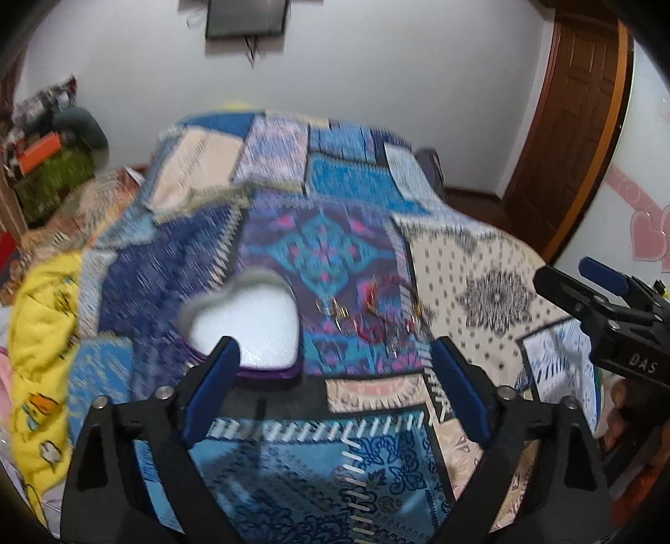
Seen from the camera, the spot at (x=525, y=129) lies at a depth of 141.1 cm.
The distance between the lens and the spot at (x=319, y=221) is 30.6 cm.
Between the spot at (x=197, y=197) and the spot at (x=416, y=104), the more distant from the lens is the spot at (x=416, y=104).
